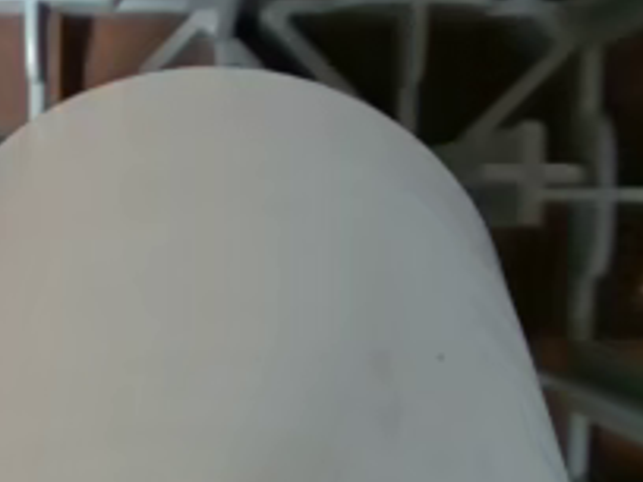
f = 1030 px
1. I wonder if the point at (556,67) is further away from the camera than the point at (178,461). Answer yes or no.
yes
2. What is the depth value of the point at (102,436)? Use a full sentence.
The image puts the point at (102,436) at a depth of 6.9 cm.
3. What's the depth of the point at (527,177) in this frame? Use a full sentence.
The image puts the point at (527,177) at a depth of 21.5 cm.
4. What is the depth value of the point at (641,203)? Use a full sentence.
The estimated depth of the point at (641,203) from the camera is 23.1 cm.
